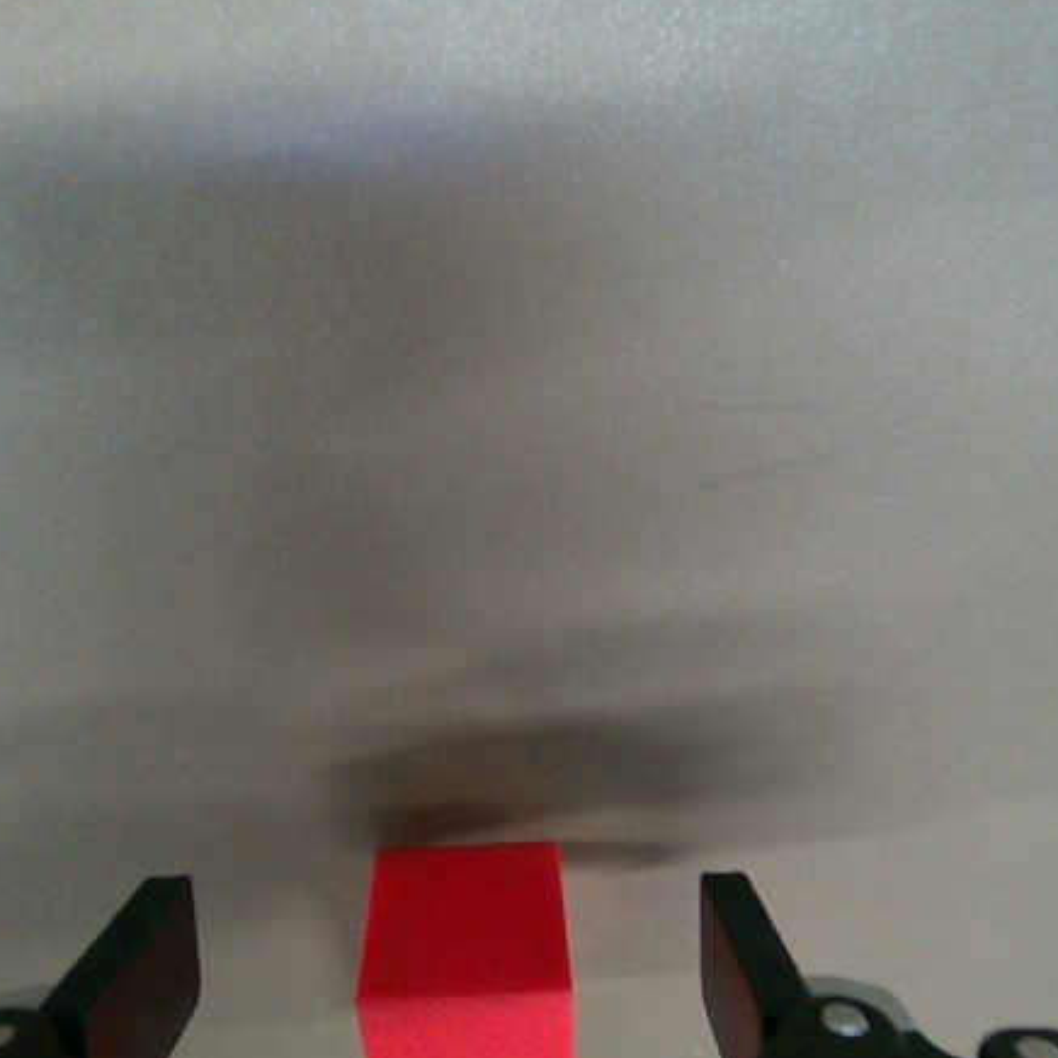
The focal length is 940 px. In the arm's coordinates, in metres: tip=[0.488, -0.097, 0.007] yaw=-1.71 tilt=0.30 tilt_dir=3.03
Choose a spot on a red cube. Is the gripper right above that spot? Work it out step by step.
Red cube: at (464, 974)
Spot straight below the gripper: (448, 896)
Gap right in the picture ~ 0.003 m
Gap up in the picture ~ -0.005 m
Picture right, in the arm's axes = (cos(yaw), sin(yaw)) = (cos(-1.71), sin(-1.71)) = (-0.139, -0.990)
Picture up, in the arm's axes = (-sin(yaw), cos(yaw)) = (0.990, -0.139)
Move = gap right * picture right + gap up * picture up = 0.003 * (-0.139, -0.990) + (-0.005) * (0.990, -0.139) = (-0.005, -0.002) m
Target = tip + move = (0.488, -0.097) + (-0.005, -0.002) = (0.483, -0.099) m
Length of the move = sqrt((-0.005)**2 + (-0.002)**2) = 0.005 m
Lined up (within 0.02 m)? 0.005 < 0.02, so yes
